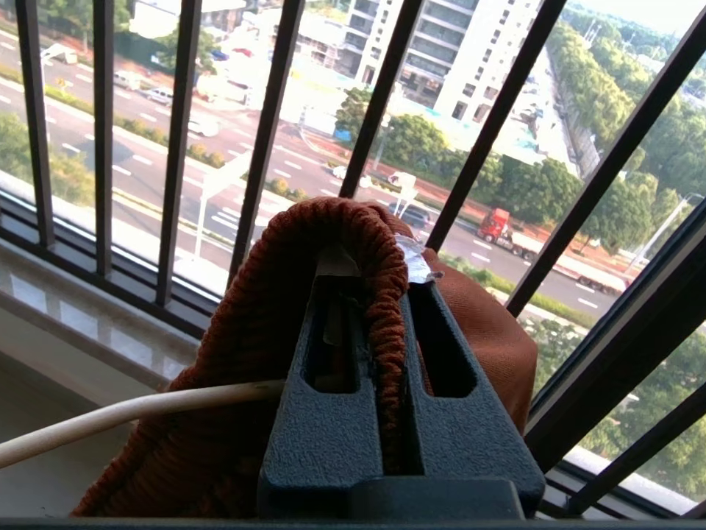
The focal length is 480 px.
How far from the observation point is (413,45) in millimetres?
526

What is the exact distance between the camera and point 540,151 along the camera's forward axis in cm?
54.8

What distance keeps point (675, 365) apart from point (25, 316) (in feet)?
3.516

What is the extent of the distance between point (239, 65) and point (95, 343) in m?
0.537

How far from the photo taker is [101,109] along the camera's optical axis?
2.235 feet

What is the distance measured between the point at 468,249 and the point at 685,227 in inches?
9.49

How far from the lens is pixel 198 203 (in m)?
0.752

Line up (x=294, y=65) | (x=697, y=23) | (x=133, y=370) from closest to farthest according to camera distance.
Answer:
(x=697, y=23), (x=294, y=65), (x=133, y=370)

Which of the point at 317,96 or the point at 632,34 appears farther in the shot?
the point at 317,96

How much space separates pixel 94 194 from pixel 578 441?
905 mm

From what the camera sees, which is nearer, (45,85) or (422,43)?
(422,43)

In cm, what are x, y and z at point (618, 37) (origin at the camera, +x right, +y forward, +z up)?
(25.5, 46.8, 21.9)

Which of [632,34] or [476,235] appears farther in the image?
[476,235]

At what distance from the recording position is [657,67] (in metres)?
0.474

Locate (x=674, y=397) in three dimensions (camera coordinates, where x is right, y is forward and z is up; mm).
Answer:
(441, 670, -181)

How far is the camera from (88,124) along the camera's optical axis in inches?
29.47

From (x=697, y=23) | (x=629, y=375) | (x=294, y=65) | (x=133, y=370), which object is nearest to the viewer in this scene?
(x=697, y=23)

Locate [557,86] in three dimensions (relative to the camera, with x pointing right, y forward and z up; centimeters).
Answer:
(21.4, 50.7, 18.6)

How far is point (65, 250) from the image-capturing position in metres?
0.854

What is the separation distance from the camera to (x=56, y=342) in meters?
0.897

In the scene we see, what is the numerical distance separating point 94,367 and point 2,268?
244 mm

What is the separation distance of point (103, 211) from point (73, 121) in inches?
5.94

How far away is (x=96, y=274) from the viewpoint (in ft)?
2.744
